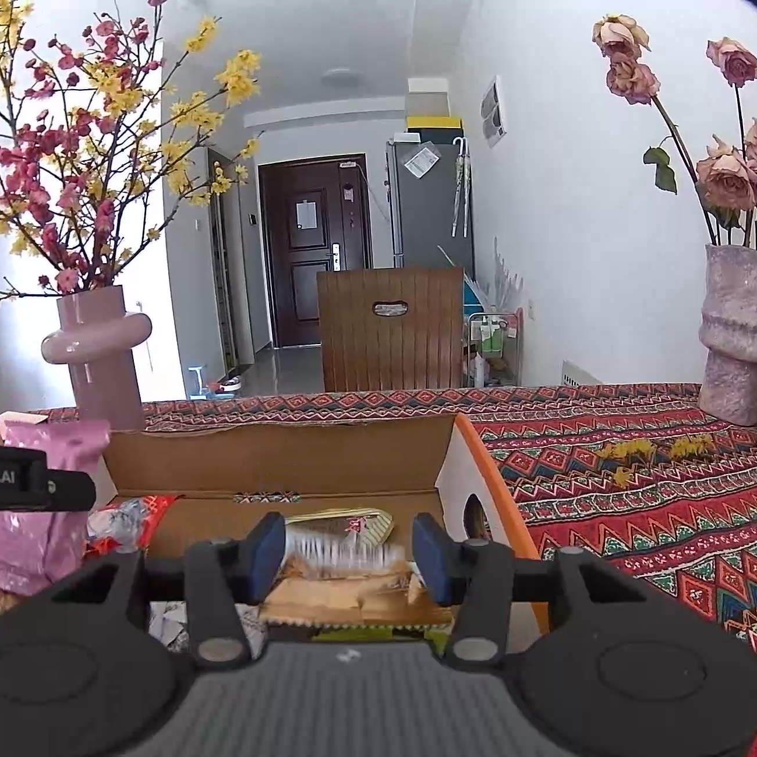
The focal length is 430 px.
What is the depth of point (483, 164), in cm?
215.8
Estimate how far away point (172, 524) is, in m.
0.317
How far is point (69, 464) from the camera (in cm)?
17.4
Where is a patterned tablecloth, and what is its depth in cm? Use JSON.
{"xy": [669, 513], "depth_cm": 27.5}
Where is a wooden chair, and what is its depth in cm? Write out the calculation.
Position in the image: (390, 332)
Edge pixels: (319, 331), (462, 326)
Apparent size = √((462 - 319)² + (331 - 326)²) = 143 px
Actual size ≈ 37.8 cm
Distance = focal length · actual size / apparent size = 430 · 37.8 / 143 = 113.7 cm
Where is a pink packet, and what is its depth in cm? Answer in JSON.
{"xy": [41, 524], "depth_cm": 15.4}
